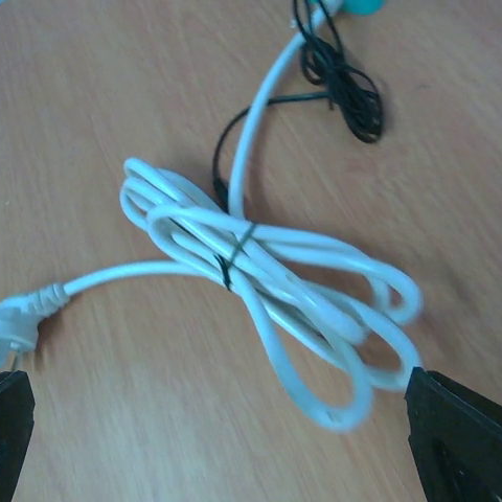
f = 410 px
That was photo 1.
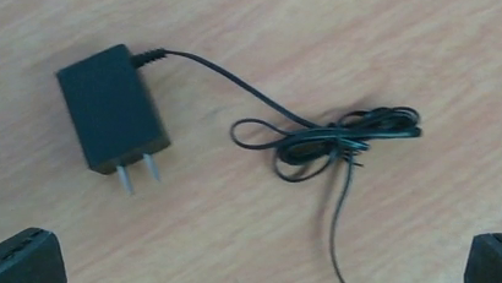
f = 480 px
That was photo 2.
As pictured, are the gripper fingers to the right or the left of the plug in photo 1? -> right
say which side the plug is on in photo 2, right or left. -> left
